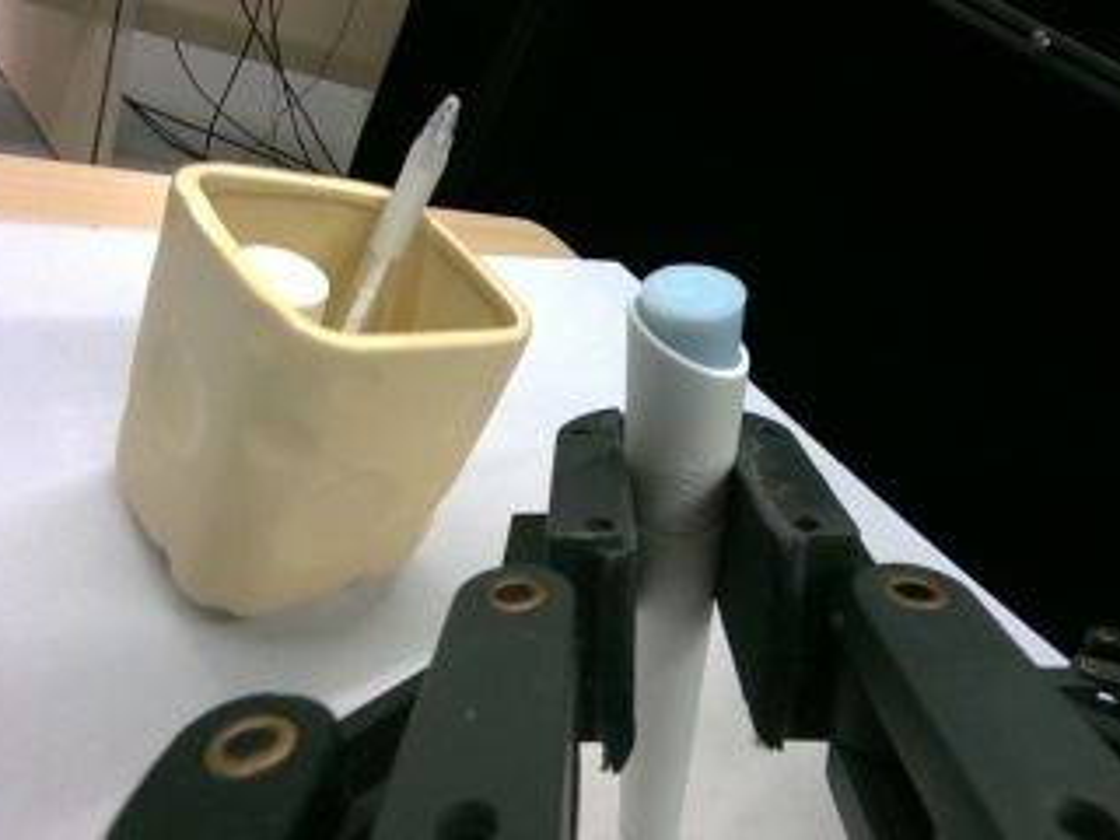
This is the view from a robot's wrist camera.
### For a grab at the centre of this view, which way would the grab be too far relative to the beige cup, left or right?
right

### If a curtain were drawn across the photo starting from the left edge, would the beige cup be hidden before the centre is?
yes

